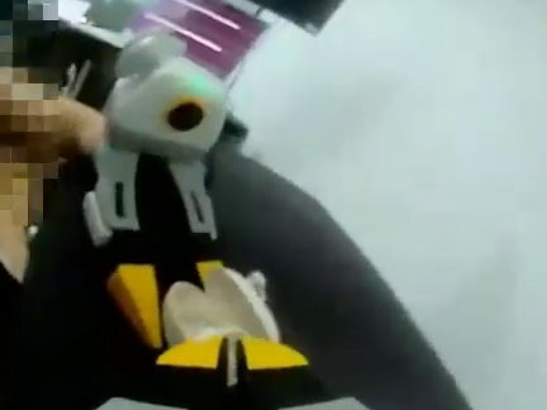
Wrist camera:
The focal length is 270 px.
Weighing the spot at pixel column 390, row 62 against the case located at column 214, row 308 for camera distance, the nearer is the case located at column 214, row 308.
The case located at column 214, row 308 lies at a distance from the spot at pixel column 205, row 46 of about 0.696 m.
The spot at pixel column 205, row 46 sits 0.614 m from the camera.
The real-world distance between the spot at pixel column 139, row 94 and the spot at pixel column 390, row 62 is approximately 0.972 m.
